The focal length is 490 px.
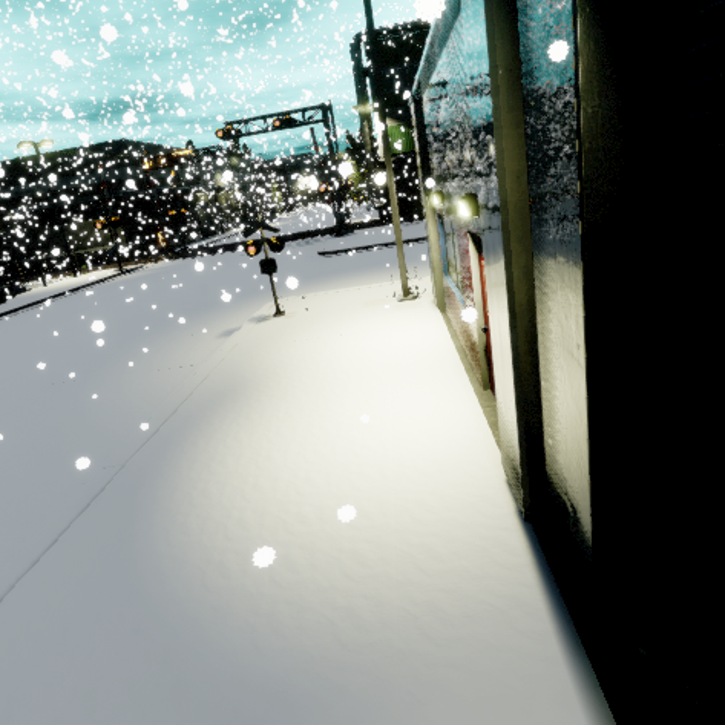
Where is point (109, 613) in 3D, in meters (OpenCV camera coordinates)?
(-2.20, 2.16, 4.41)

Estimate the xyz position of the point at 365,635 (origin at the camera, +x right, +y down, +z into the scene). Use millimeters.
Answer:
(19, 2011, 3846)

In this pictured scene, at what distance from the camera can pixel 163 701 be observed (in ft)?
11.8

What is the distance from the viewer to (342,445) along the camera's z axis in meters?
6.53

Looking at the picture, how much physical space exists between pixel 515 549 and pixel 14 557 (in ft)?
16.7

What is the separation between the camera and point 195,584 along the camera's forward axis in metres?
4.57

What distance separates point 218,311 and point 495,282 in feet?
47.5

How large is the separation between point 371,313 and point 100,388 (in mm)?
6702

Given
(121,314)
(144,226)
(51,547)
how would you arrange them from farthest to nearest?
1. (144,226)
2. (121,314)
3. (51,547)

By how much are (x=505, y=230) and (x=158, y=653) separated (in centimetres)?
424

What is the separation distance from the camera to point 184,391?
30.4 feet

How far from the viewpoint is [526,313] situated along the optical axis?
157 inches

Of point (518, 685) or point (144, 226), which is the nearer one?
point (518, 685)

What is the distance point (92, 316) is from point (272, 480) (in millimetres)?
18114

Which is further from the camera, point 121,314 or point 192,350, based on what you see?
point 121,314

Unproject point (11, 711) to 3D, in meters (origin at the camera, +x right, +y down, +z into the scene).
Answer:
(-2.52, 2.48, 3.69)

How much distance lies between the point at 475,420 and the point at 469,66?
4234mm

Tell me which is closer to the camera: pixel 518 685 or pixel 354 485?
pixel 518 685

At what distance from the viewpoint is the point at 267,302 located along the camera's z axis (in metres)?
17.5

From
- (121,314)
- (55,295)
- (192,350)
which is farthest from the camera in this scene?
(55,295)

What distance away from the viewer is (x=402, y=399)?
7.58 m

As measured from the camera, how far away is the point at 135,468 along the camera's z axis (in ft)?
22.3

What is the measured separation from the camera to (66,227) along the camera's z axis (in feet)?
138
